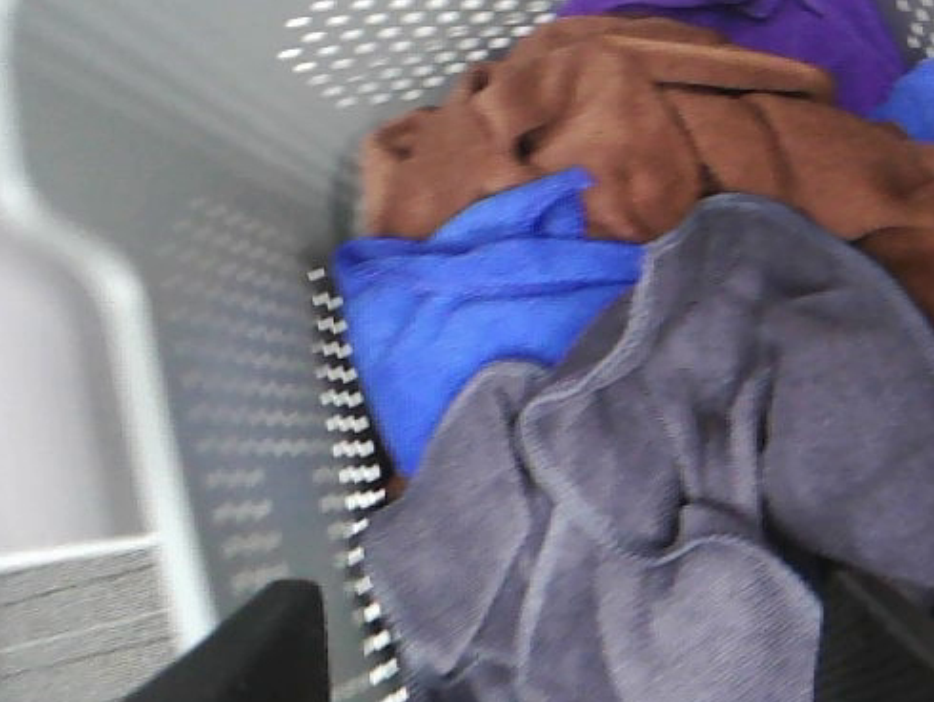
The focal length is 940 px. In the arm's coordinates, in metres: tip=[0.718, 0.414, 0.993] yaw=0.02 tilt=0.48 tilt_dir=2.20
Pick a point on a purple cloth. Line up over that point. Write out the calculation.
Purple cloth: at (763, 18)
Spot straight below the gripper: (719, 518)
Error right in the image ≈ 0.007 m
Error up in the image ≈ 0.185 m
Image right, in the arm's axes = (cos(yaw), sin(yaw)) = (cos(0.02), sin(0.02)) = (1.000, 0.020)
Image up, in the arm's axes = (-sin(yaw), cos(yaw)) = (-0.020, 1.000)
Move = error right × image right + error up × image up = 0.007 × (1.000, 0.020) + 0.185 × (-0.020, 1.000) = (0.003, 0.185) m
Goal = tip + move = (0.718, 0.414) + (0.003, 0.185) = (0.721, 0.599) m
Length of the move = √(0.003² + 0.185²) = 0.185 m
Lined up already (within 0.02 m)? 0.185 ≥ 0.02, so no
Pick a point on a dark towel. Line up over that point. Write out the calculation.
Dark towel: at (727, 552)
Spot straight below the gripper: (719, 518)
Error right in the image ≈ 0.003 m
Error up in the image ≈ -0.010 m
Image right, in the arm's axes = (cos(yaw), sin(yaw)) = (cos(0.02), sin(0.02)) = (1.000, 0.020)
Image up, in the arm's axes = (-sin(yaw), cos(yaw)) = (-0.020, 1.000)
Move = error right × image right + error up × image up = 0.003 × (1.000, 0.020) + (-0.010) × (-0.020, 1.000) = (0.003, -0.010) m
Goal = tip + move = (0.718, 0.414) + (0.003, -0.010) = (0.721, 0.404) m
Length of the move = √(0.003² + (-0.010)²) = 0.010 m
Lined up already (within 0.02 m)? 0.010 < 0.02, so yes
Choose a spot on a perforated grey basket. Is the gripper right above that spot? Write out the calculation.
Perforated grey basket: at (210, 269)
Spot straight below the gripper: (719, 518)
Error right in the image ≈ -0.164 m
Error up in the image ≈ 0.076 m
Image right, in the arm's axes = (cos(yaw), sin(yaw)) = (cos(0.02), sin(0.02)) = (1.000, 0.020)
Image up, in the arm's axes = (-sin(yaw), cos(yaw)) = (-0.020, 1.000)
Move = error right × image right + error up × image up = -0.164 × (1.000, 0.020) + 0.076 × (-0.020, 1.000) = (-0.166, 0.073) m
Goal = tip + move = (0.718, 0.414) + (-0.166, 0.073) = (0.552, 0.487) m
Length of the move = √((-0.166)² + 0.073²) = 0.181 m
Lined up (within 0.02 m)? 0.181 ≥ 0.02, so no
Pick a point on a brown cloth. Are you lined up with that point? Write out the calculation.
Brown cloth: at (727, 134)
Spot straight below the gripper: (719, 518)
Error right in the image ≈ -0.002 m
Error up in the image ≈ 0.128 m
Image right, in the arm's axes = (cos(yaw), sin(yaw)) = (cos(0.02), sin(0.02)) = (1.000, 0.020)
Image up, in the arm's axes = (-sin(yaw), cos(yaw)) = (-0.020, 1.000)
Move = error right × image right + error up × image up = -0.002 × (1.000, 0.020) + 0.128 × (-0.020, 1.000) = (-0.005, 0.128) m
Goal = tip + move = (0.718, 0.414) + (-0.005, 0.128) = (0.713, 0.542) m
Length of the move = √((-0.005)² + 0.128²) = 0.128 m
Lined up (within 0.02 m)? 0.128 ≥ 0.02, so no
